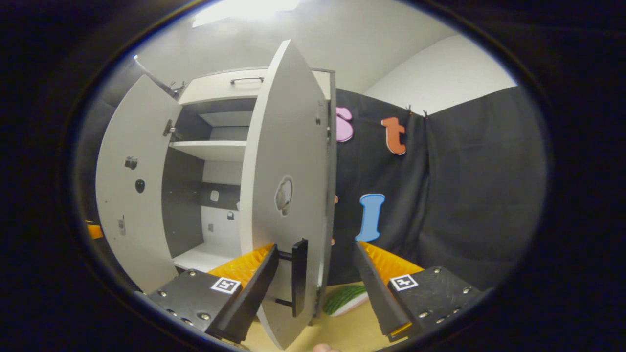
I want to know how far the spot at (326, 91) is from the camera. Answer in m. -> 0.404
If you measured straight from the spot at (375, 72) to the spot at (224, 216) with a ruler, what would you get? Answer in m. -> 2.446
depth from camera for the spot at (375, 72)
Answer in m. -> 1.561
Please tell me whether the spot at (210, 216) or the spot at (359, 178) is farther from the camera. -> spot at (359, 178)
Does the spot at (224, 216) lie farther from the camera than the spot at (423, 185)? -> No
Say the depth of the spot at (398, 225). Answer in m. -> 0.820
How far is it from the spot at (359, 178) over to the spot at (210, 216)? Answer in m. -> 0.775
